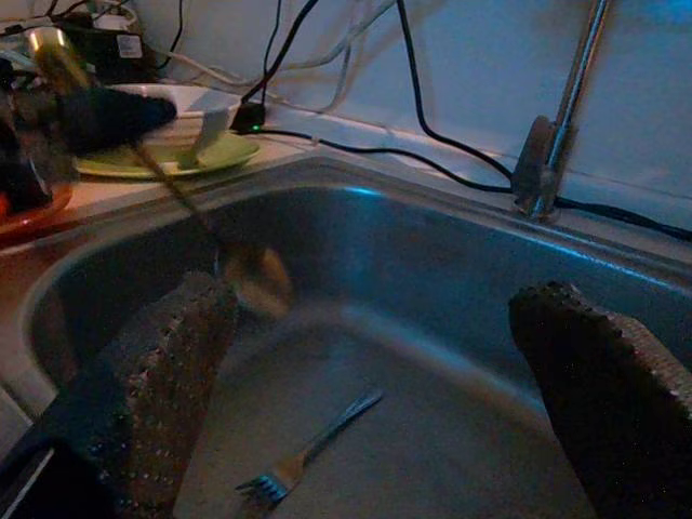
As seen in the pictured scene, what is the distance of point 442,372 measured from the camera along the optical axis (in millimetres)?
450

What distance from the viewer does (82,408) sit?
0.055 metres

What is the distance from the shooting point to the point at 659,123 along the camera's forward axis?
388 mm

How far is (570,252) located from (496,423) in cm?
17.5

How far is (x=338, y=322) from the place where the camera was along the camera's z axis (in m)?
0.497

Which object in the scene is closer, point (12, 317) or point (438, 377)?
point (12, 317)

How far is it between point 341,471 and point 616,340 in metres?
0.343

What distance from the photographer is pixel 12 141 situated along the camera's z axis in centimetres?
26.1

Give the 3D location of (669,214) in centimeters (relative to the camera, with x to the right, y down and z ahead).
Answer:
(30.1, -3.5, 39.9)

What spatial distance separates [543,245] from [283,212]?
0.252 m

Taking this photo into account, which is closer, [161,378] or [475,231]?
[161,378]

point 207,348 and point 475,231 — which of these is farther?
point 475,231

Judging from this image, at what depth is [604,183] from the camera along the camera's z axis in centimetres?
42.8

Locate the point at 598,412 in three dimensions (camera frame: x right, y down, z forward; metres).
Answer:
(0.043, 0.027, 0.074)

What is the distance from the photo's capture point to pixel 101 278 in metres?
0.309

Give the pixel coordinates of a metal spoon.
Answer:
(256,279)

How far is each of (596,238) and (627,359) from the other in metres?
0.363

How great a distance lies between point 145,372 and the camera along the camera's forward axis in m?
0.061
